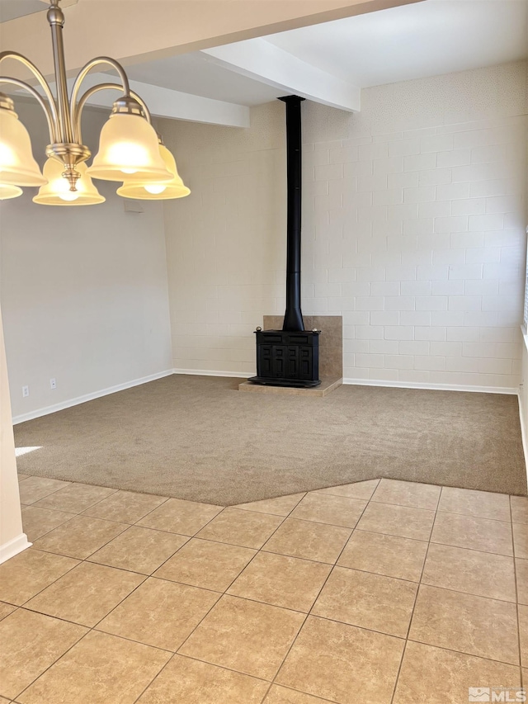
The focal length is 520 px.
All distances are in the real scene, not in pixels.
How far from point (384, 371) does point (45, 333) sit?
146 inches

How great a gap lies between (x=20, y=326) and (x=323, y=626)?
4.14 m

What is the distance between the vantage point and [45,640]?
6.41 feet

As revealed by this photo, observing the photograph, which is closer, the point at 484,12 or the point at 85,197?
the point at 85,197

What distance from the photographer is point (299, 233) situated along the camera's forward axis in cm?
587

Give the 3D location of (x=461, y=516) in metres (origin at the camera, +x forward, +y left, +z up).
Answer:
(2.82, -1.07, -0.89)

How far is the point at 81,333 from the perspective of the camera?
5.68m

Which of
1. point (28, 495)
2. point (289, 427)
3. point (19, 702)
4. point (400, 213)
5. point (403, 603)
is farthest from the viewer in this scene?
point (400, 213)

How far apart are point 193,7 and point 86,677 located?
3.00 m

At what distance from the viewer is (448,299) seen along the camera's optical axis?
5.58 metres

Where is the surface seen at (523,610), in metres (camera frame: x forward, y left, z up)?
(2.04, -1.02, -1.02)

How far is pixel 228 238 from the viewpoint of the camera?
6629 mm

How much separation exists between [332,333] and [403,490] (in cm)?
320

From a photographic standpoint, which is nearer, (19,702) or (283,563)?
(19,702)

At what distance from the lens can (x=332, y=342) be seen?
6203 mm

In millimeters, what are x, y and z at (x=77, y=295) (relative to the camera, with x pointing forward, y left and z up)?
(5613, 2020, 606)

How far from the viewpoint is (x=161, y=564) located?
8.00ft

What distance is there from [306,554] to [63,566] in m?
1.15

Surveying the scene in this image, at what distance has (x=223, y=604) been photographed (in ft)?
6.99

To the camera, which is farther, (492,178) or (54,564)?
(492,178)

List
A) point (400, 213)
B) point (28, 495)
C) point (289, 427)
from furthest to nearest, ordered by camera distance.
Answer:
point (400, 213) → point (289, 427) → point (28, 495)

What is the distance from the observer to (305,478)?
3.40 metres

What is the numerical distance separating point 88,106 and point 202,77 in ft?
4.24
